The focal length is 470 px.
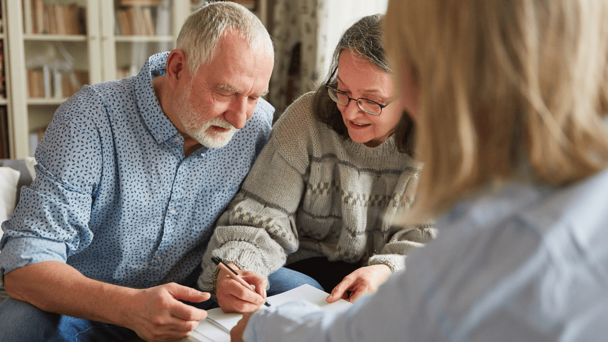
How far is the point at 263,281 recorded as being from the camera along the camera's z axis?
3.74ft

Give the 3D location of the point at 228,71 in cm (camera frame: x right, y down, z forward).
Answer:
(-20, -27, 127)

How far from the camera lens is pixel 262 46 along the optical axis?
1.32 m

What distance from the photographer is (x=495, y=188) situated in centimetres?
53

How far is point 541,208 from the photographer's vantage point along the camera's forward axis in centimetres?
49

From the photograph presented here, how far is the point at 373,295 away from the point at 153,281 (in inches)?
40.2

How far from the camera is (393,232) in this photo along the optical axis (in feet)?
4.94

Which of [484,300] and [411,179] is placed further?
[411,179]

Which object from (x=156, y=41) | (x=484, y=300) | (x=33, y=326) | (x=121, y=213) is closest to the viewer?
(x=484, y=300)

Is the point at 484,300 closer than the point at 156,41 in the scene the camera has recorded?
Yes

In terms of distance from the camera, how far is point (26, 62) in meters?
3.16

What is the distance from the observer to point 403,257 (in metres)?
1.33

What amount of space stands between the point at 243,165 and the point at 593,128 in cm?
114

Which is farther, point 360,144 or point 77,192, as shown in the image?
point 360,144

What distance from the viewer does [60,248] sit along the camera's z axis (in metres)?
1.18

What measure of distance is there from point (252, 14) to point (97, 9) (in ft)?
7.55

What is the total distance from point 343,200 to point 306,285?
14.8 inches

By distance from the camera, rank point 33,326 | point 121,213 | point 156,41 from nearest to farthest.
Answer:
point 33,326, point 121,213, point 156,41

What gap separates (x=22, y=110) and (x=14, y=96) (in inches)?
4.0

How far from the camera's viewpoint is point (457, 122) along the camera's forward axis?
0.52 m

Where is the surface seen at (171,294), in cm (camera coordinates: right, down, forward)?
(-29, 27, 104)

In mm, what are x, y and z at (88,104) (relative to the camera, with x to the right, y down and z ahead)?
(-580, -179, 1271)

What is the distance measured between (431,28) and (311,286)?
2.64ft
